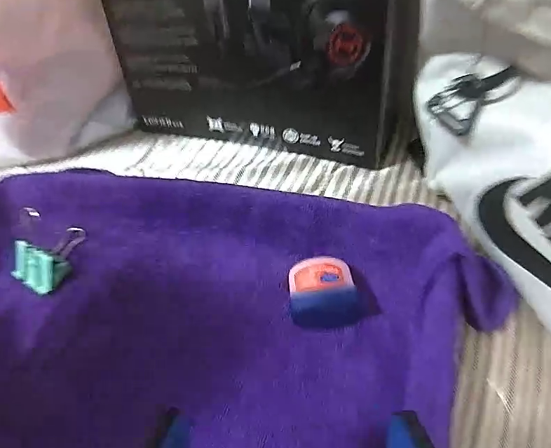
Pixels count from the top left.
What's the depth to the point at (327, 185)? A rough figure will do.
Approx. 0.31 m

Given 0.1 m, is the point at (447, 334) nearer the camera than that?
Nope

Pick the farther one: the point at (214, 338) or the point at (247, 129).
The point at (247, 129)

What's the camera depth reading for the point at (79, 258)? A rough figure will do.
Approx. 0.27 m

